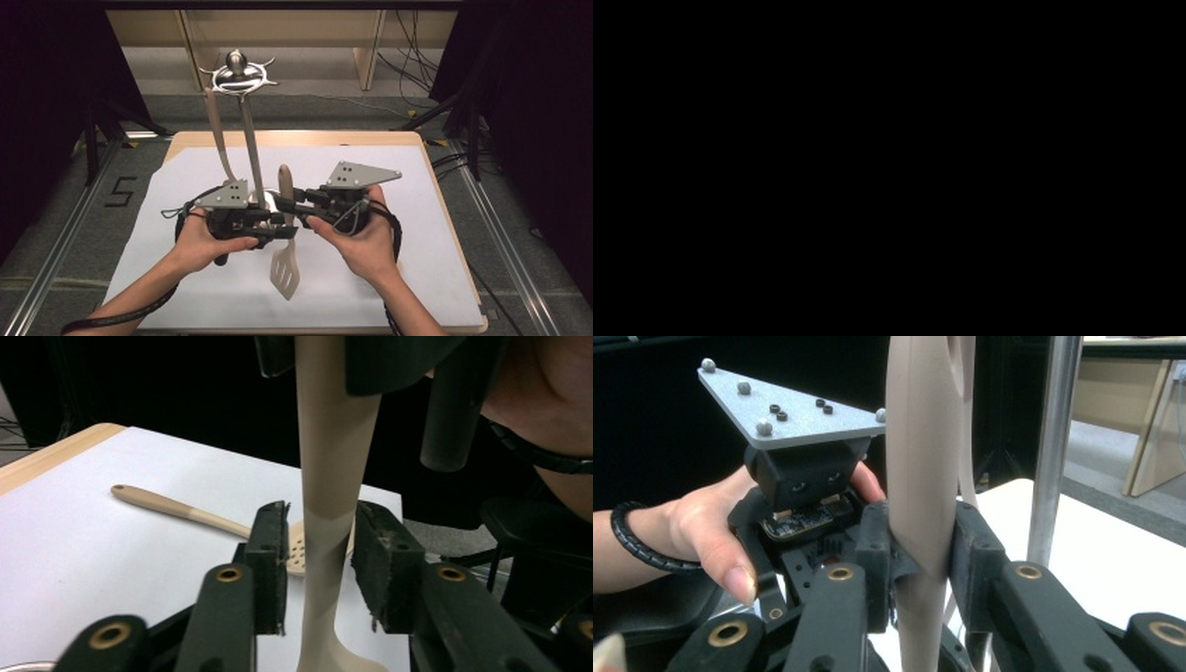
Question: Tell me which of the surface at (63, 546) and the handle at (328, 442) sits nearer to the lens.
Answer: The handle at (328, 442) is closer.

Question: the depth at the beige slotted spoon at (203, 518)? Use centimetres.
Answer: Depth: 38.0 cm.

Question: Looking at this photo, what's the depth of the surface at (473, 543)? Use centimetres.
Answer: The surface at (473, 543) sits about 130.2 cm away.

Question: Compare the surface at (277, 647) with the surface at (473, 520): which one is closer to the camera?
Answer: The surface at (277, 647), I think.

